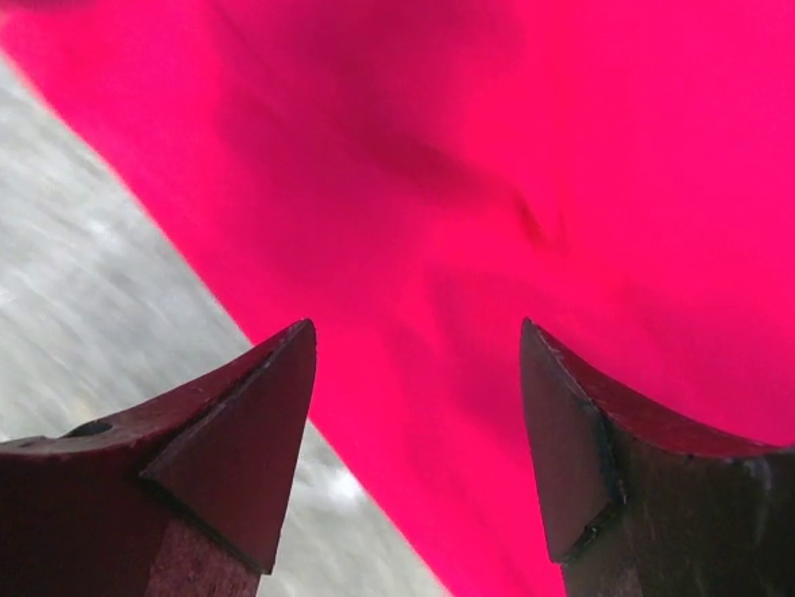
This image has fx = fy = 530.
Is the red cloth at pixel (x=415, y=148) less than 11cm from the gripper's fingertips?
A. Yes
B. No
A. Yes
